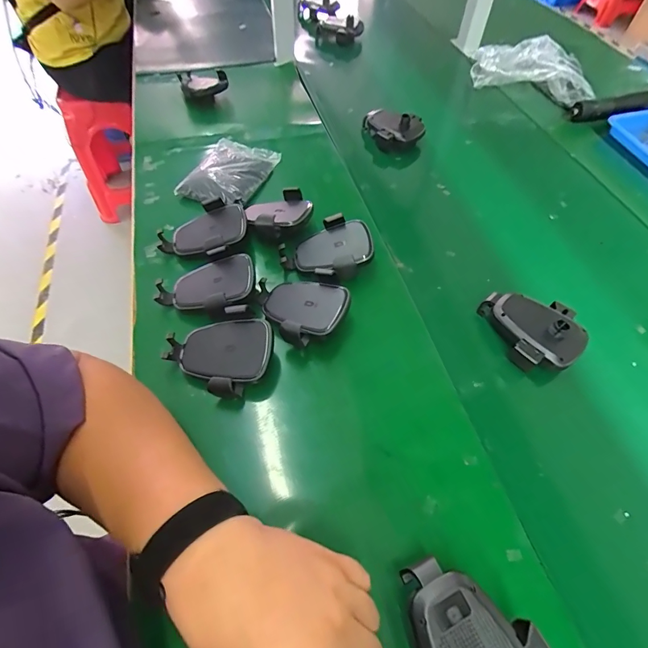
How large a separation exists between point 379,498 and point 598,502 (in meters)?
0.21

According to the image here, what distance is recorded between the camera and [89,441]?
0.26 metres

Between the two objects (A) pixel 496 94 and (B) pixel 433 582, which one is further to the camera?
(A) pixel 496 94

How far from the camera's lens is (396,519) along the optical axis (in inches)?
13.69

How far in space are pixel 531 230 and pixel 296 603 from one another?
0.56 m

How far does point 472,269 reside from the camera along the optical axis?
517 millimetres

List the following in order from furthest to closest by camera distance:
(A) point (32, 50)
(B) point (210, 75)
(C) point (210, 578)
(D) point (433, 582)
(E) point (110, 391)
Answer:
1. (A) point (32, 50)
2. (B) point (210, 75)
3. (E) point (110, 391)
4. (D) point (433, 582)
5. (C) point (210, 578)

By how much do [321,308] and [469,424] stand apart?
0.645 feet

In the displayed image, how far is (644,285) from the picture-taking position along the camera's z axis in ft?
1.64

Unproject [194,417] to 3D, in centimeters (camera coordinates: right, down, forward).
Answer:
(-13.8, 9.9, 39.4)

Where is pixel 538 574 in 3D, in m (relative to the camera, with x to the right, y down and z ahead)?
(0.182, 0.214, 0.316)

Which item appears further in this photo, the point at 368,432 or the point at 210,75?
the point at 210,75

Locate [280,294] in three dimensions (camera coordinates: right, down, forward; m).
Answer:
(-0.053, -0.035, 0.454)

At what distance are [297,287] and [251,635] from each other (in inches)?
12.84

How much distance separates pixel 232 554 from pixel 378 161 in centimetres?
66.4

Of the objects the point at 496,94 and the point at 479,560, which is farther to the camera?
the point at 496,94

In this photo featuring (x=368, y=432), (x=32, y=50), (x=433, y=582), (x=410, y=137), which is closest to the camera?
(x=433, y=582)

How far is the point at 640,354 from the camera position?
0.45 metres

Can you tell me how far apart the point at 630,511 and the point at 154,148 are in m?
0.80

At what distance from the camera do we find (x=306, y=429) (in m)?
0.37

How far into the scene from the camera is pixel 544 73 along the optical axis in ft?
2.50

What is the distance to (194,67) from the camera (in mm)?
786

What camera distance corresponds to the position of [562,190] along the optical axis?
61.0 cm
